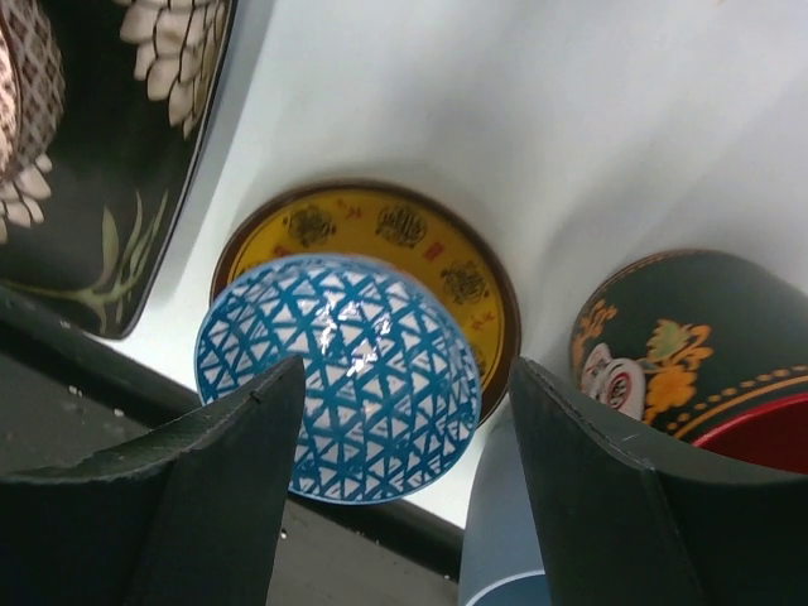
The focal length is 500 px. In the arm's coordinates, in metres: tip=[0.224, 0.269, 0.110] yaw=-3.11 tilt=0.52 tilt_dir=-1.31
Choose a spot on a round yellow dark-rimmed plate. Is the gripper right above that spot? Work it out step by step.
Round yellow dark-rimmed plate: pixel (366, 221)
Going straight down, the gripper lands at: (432, 272)
Offset right in the picture ≈ -0.030 m
Offset up in the picture ≈ 0.024 m
Picture right, in the arm's axes = (cos(yaw), sin(yaw)) = (cos(-3.11), sin(-3.11)) = (-1.000, -0.032)
Picture up, in the arm's axes = (-sin(yaw), cos(yaw)) = (0.032, -1.000)
Move = offset right · picture right + offset up · picture up = -0.030 · (-1.000, -0.032) + 0.024 · (0.032, -1.000) = (0.031, -0.023) m
Target = tip + move = (0.224, 0.269) + (0.031, -0.023) = (0.255, 0.246) m
Distance to move = √(0.031² + (-0.023)²) = 0.039 m
Lined up (within 0.02 m)? 0.039 ≥ 0.02, so no
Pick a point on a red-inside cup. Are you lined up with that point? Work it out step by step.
Red-inside cup: pixel (688, 341)
Going straight down, the gripper lands at: (432, 272)
Offset right in the picture ≈ 0.090 m
Offset up in the picture ≈ 0.000 m
Picture right, in the arm's axes = (cos(yaw), sin(yaw)) = (cos(-3.11), sin(-3.11)) = (-1.000, -0.032)
Picture up, in the arm's axes = (-sin(yaw), cos(yaw)) = (0.032, -1.000)
Move = offset right · picture right + offset up · picture up = 0.090 · (-1.000, -0.032) + 0.000 · (0.032, -1.000) = (-0.090, -0.003) m
Target = tip + move = (0.224, 0.269) + (-0.090, -0.003) = (0.134, 0.266) m
Distance to move = √((-0.090)² + (-0.003)²) = 0.090 m
Lined up (within 0.02 m)? 0.090 ≥ 0.02, so no
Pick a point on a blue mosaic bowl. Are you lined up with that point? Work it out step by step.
Blue mosaic bowl: pixel (338, 378)
Going straight down, the gripper lands at: (432, 272)
Offset right in the picture ≈ -0.046 m
Offset up in the picture ≈ -0.053 m
Picture right, in the arm's axes = (cos(yaw), sin(yaw)) = (cos(-3.11), sin(-3.11)) = (-1.000, -0.032)
Picture up, in the arm's axes = (-sin(yaw), cos(yaw)) = (0.032, -1.000)
Move = offset right · picture right + offset up · picture up = -0.046 · (-1.000, -0.032) + (-0.053) · (0.032, -1.000) = (0.044, 0.054) m
Target = tip + move = (0.224, 0.269) + (0.044, 0.054) = (0.268, 0.323) m
Distance to move = √(0.044² + 0.054²) = 0.070 m
Lined up (within 0.02 m)? 0.070 ≥ 0.02, so no
